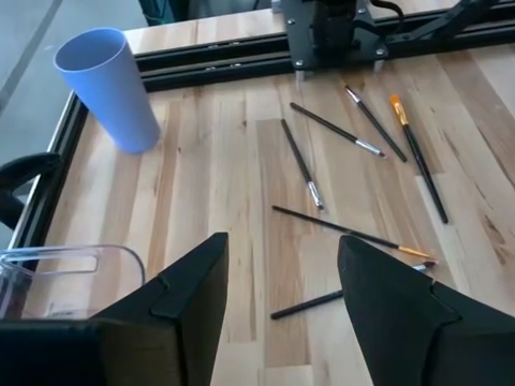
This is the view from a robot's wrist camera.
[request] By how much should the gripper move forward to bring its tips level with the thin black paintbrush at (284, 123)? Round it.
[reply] Approx. 34cm.
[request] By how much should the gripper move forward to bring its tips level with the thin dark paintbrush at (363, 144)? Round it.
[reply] Approx. 30cm.
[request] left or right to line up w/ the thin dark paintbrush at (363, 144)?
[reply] Going by the photo, right.
